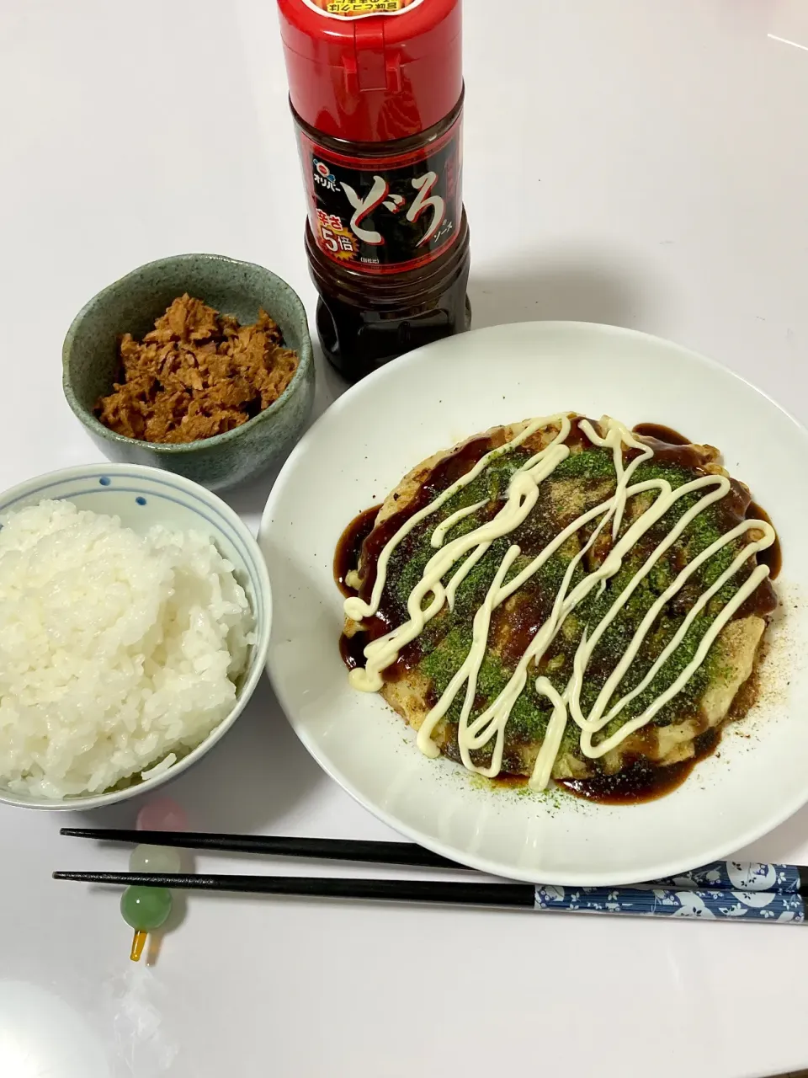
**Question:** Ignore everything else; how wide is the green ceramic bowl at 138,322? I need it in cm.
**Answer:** 9.6

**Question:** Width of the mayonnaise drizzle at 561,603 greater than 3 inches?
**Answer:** yes

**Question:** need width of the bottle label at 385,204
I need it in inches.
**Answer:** 2.1

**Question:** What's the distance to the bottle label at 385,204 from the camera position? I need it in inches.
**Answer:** 15.9

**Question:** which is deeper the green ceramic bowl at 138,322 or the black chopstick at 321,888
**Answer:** green ceramic bowl

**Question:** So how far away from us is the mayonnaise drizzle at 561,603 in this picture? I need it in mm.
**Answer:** 414

